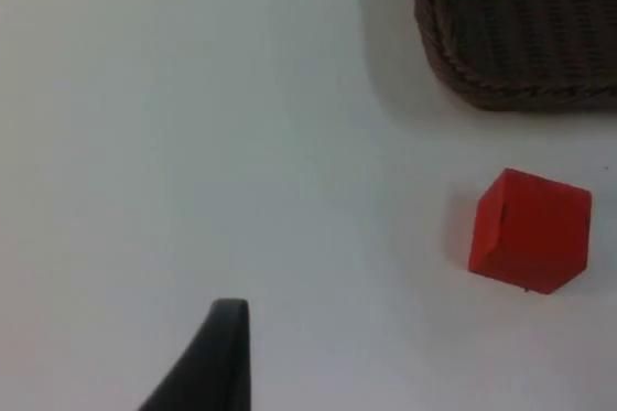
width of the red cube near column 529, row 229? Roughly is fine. approximately 7 centimeters
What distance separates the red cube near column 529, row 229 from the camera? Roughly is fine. approximately 37 centimeters
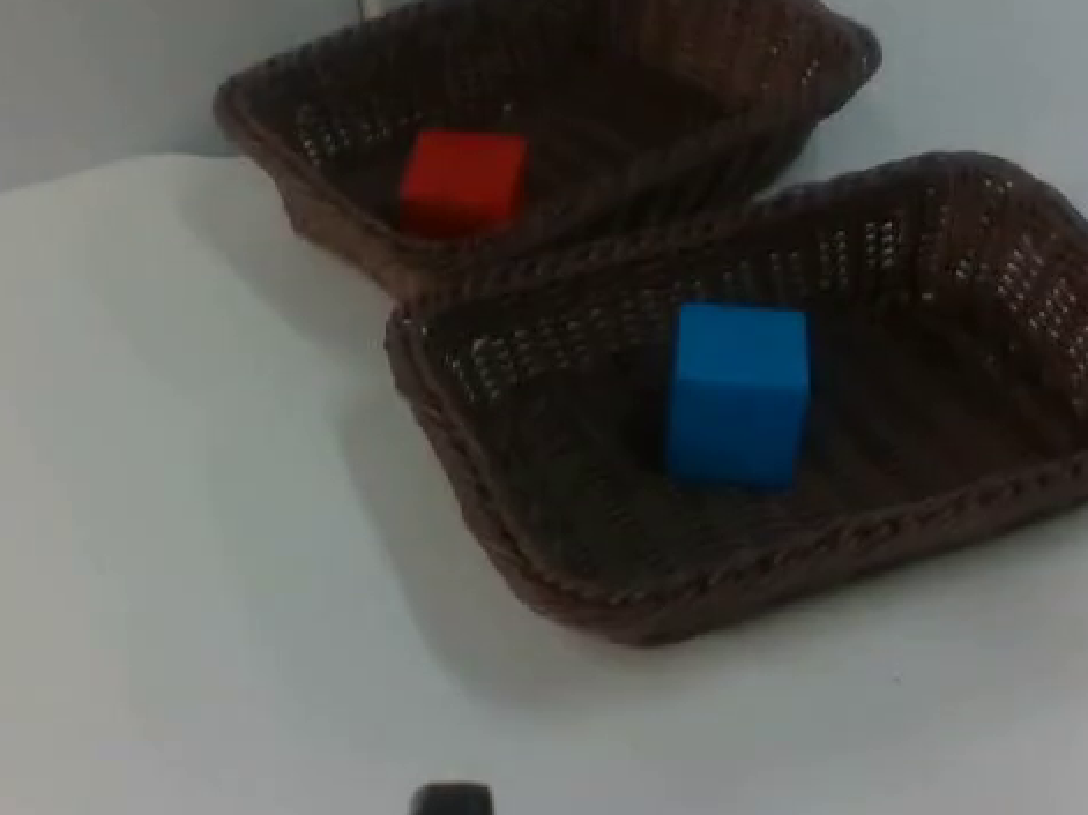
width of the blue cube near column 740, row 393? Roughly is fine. approximately 5 centimeters
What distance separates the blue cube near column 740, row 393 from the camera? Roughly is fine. approximately 53 centimeters
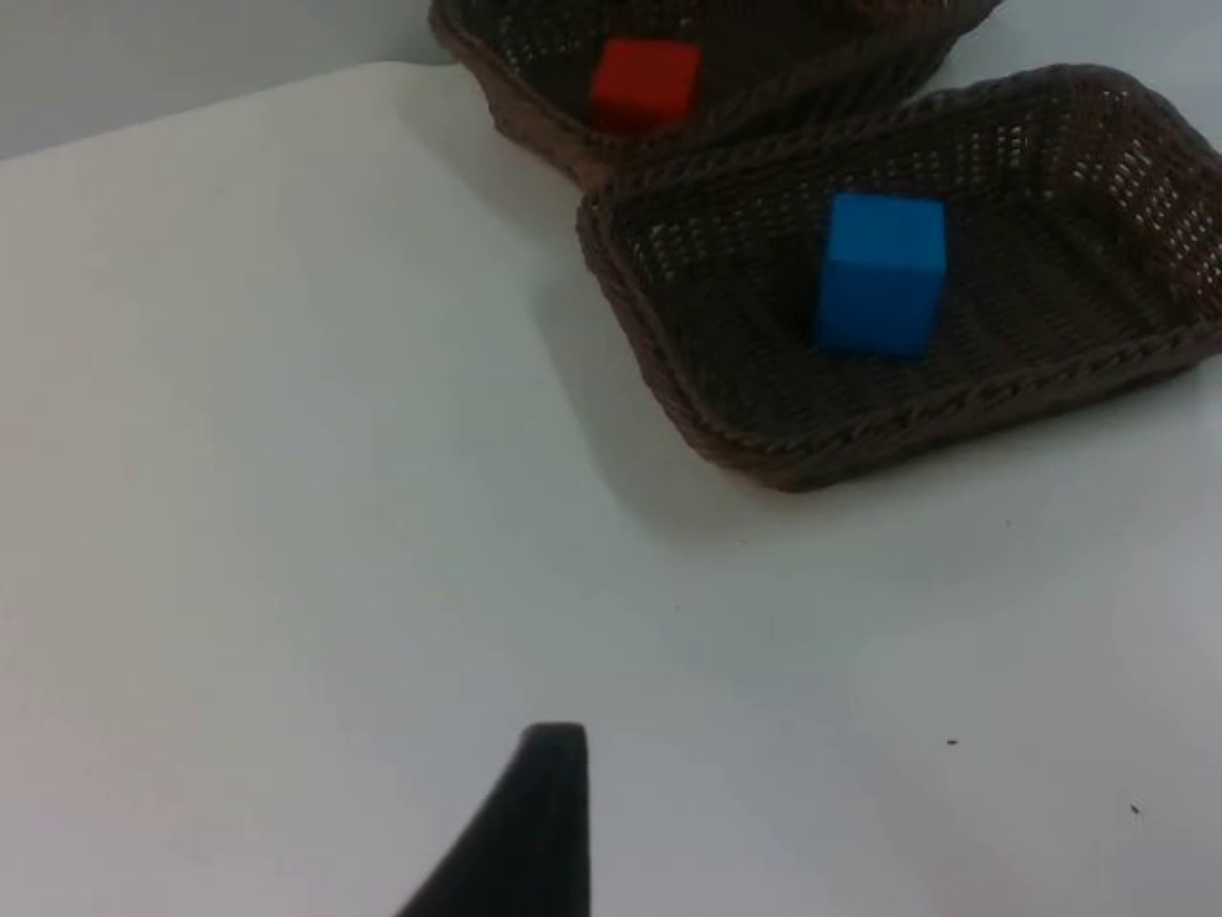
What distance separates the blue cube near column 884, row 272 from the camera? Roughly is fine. approximately 50 centimeters
